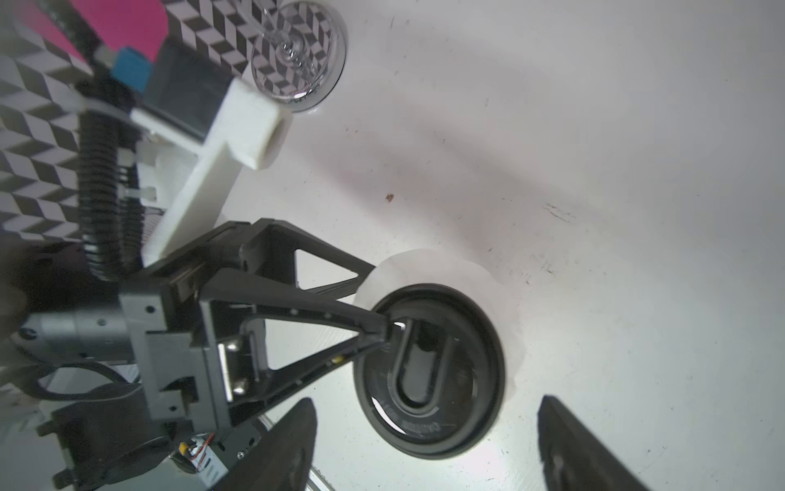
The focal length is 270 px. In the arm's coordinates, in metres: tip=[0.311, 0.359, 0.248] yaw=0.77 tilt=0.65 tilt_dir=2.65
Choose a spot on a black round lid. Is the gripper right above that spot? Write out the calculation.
Black round lid: at (429, 369)
Spot straight below the gripper: (427, 368)
Offset right in the picture ≈ 0.001 m
Offset up in the picture ≈ -0.001 m
Picture right, in the arm's axes = (cos(yaw), sin(yaw)) = (cos(0.77), sin(0.77)) = (0.718, 0.696)
Picture up, in the arm's axes = (-sin(yaw), cos(yaw)) = (-0.696, 0.718)
Move = offset right × picture right + offset up × picture up = 0.001 × (0.718, 0.696) + (-0.001) × (-0.696, 0.718) = (0.001, 0.000) m
Goal = tip + move = (0.311, 0.359) + (0.001, 0.000) = (0.312, 0.359) m
Length of the move = √(0.001² + 0.000²) = 0.001 m
Lined up (within 0.02 m)? 0.001 < 0.02, so yes
